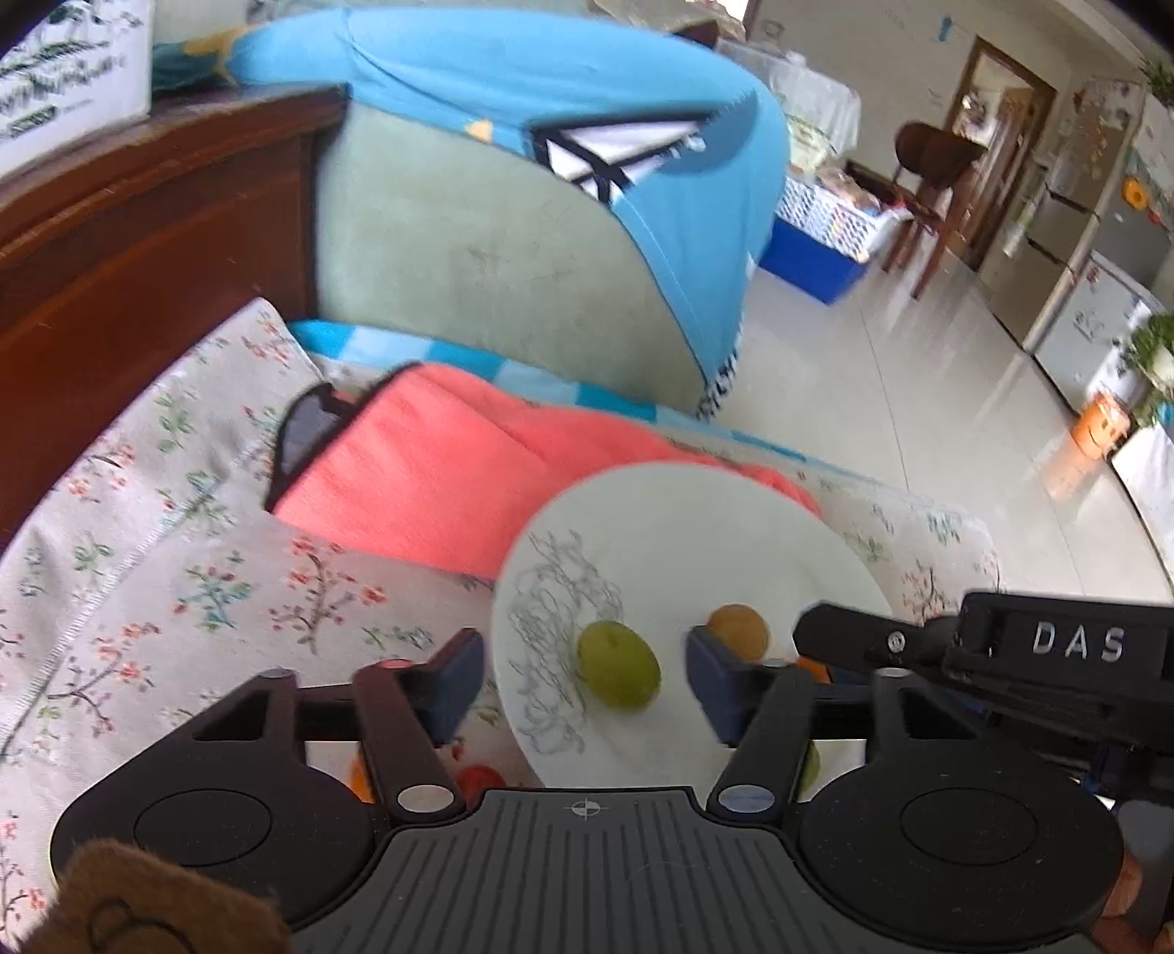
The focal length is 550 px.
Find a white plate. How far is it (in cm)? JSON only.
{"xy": [650, 548], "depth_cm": 26.0}
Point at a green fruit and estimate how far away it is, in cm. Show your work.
Position in the image: (617, 664)
Endpoints: (591, 691), (642, 640)
Size in the image = sqrt((642 - 591)^2 + (691 - 640)^2) = 72 px
Physical size: about 2.8 cm
Depth = focal length * physical size / size in the image = 550 * 2.8 / 72 = 21.4 cm
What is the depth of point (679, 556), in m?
0.263
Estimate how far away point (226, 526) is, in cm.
22.9
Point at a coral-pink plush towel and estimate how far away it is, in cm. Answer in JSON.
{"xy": [442, 465], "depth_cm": 25.0}
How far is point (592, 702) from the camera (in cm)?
20.2
